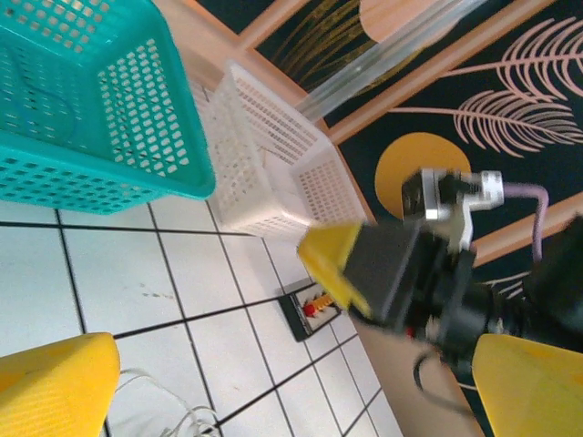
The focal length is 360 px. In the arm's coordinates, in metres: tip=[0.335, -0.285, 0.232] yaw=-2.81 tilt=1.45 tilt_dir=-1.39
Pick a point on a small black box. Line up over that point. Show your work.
Small black box: pixel (310, 309)
Where the gripper would land: below the image
Gap right in the image ≈ 0.281 m
Gap up in the image ≈ 0.281 m
Image right, in the arm's axes = (cos(yaw), sin(yaw)) = (cos(-2.81), sin(-2.81)) = (-0.946, -0.326)
Image up, in the arm's axes = (-sin(yaw), cos(yaw)) = (0.326, -0.946)
Move = gap right × image right + gap up × image up = 0.281 × (-0.946, -0.326) + 0.281 × (0.326, -0.946) = (-0.174, -0.357) m
New position = tip + move = (0.335, -0.285) + (-0.174, -0.357) = (0.161, -0.642) m
Distance to move = √((-0.174)² + (-0.357)²) = 0.397 m
Lined up before the move (within 0.02 m)? 0.397 ≥ 0.02, so no
